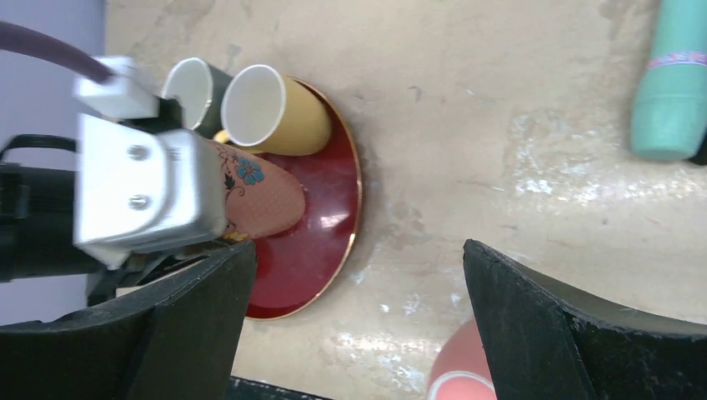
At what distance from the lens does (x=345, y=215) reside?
1.343ft

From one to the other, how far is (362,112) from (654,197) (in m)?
0.28

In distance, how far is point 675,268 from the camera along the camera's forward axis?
272mm

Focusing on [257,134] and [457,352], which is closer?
[457,352]

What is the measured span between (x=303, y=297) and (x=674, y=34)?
1.346 ft

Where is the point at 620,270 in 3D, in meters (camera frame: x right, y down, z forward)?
(0.210, 0.053, 0.288)

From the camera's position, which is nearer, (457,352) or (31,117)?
(457,352)

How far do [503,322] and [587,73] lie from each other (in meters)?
0.29

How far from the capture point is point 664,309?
0.898ft

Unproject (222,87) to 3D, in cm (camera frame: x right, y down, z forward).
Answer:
(-14.3, -12.2, 37.4)

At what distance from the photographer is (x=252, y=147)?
1.141 ft

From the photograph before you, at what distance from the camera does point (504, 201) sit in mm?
333

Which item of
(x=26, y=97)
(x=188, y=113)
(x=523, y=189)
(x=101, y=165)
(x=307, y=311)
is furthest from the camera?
(x=26, y=97)

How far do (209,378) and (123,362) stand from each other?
0.131 feet

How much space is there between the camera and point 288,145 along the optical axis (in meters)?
0.37

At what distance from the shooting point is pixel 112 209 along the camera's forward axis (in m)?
0.13

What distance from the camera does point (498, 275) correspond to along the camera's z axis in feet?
0.37
